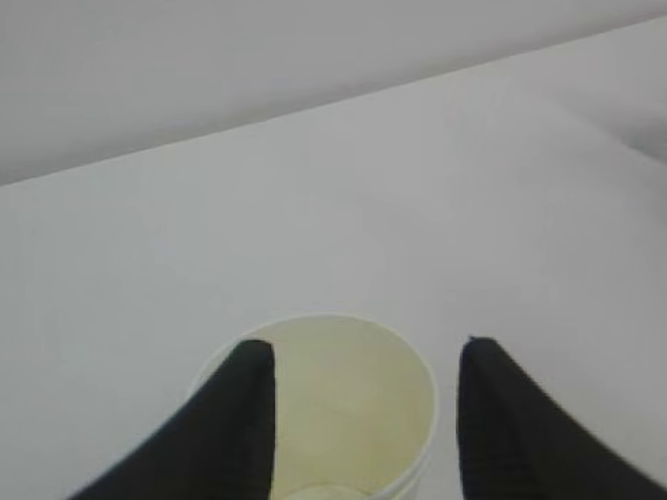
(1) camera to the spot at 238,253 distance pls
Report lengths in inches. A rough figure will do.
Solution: I'd say 15 in.
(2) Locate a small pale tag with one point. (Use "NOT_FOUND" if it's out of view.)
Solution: NOT_FOUND
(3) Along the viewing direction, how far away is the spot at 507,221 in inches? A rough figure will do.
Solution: Around 16 in.
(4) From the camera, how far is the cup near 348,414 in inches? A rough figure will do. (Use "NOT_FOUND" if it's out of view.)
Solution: It's 10 in away.
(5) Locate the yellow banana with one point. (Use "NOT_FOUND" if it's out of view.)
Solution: NOT_FOUND
